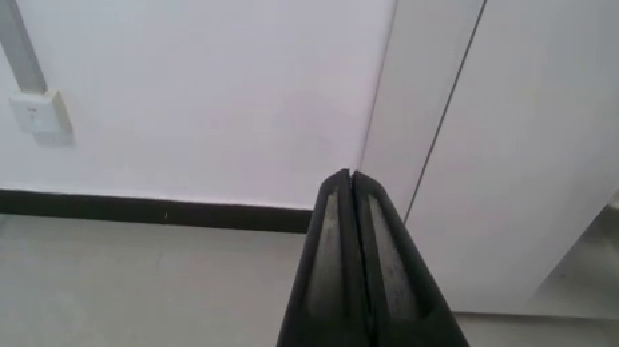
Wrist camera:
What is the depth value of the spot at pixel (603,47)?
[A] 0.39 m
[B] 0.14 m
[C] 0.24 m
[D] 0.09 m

A

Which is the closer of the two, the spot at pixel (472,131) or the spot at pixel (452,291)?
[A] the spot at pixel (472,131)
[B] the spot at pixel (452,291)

A

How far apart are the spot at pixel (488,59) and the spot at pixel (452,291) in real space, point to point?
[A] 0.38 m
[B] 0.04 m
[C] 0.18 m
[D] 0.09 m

A

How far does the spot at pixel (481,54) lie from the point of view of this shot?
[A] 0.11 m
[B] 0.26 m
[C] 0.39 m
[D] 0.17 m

C

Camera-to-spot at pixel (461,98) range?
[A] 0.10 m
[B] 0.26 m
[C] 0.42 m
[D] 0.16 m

C

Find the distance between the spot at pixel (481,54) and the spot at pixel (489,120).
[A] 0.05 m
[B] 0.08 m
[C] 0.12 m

B

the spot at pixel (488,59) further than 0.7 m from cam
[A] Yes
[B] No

B

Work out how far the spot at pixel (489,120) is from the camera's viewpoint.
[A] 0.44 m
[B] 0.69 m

A

